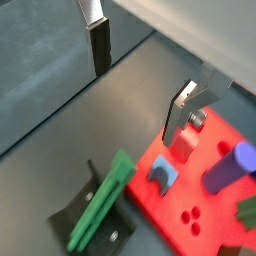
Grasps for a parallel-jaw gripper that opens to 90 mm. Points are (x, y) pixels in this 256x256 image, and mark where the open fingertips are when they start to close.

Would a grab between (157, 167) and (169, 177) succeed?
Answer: No

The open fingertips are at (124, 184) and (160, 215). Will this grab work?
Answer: No

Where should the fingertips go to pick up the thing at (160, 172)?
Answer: [[144, 161], [178, 193]]

